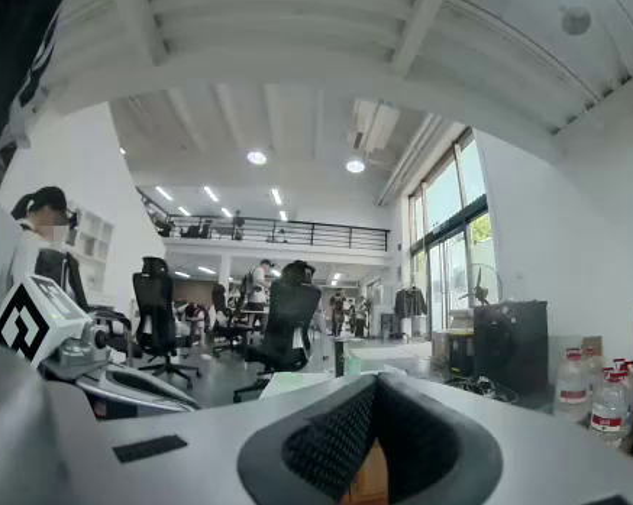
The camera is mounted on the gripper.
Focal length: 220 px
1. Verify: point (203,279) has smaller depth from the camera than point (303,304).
no
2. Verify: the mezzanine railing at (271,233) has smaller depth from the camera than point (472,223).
no
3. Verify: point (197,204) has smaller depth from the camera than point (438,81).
no
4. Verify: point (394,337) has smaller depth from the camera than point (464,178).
no
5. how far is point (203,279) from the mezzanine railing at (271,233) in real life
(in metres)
The distance of the mezzanine railing at (271,233) from point (203,279) is about 3.12 m.
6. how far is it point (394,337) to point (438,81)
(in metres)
The estimated distance from point (438,81) to point (394,337) is 6.25 m.
